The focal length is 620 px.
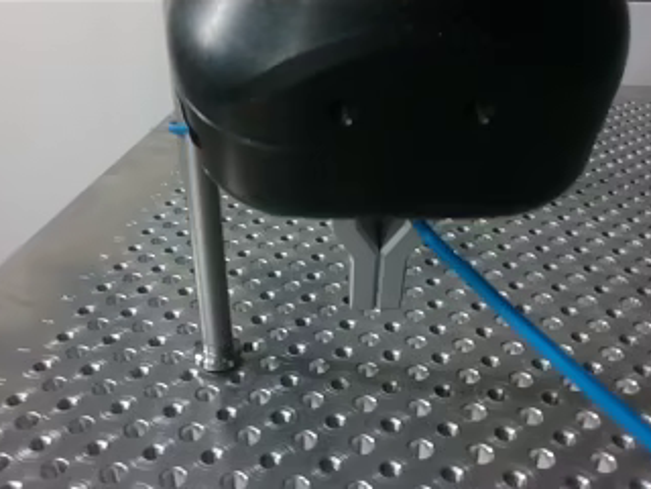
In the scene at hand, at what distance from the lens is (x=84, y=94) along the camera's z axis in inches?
46.55

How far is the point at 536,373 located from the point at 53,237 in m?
0.26

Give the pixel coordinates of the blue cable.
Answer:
(564, 361)

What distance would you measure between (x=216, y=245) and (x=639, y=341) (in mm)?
182

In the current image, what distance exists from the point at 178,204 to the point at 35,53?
0.94m

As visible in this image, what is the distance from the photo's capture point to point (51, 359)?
25.4cm

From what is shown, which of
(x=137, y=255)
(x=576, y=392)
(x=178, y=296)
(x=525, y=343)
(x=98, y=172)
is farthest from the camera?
(x=98, y=172)

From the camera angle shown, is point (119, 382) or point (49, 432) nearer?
point (49, 432)

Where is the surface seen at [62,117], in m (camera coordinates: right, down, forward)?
(-0.507, -0.245, 1.208)

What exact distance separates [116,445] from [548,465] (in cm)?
14.6

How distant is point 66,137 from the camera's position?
4.030ft

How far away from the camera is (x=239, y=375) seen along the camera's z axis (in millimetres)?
246

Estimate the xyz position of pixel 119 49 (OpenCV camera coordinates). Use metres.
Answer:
(-0.373, -0.350, 1.135)

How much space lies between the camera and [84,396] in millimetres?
234

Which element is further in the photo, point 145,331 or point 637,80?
point 637,80

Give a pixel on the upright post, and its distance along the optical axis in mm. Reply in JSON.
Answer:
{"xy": [208, 253], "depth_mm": 222}

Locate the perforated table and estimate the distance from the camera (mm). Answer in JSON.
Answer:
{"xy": [503, 428], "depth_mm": 218}

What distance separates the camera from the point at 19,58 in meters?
1.16

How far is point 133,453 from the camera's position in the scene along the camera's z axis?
209 millimetres

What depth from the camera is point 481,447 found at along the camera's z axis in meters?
0.21
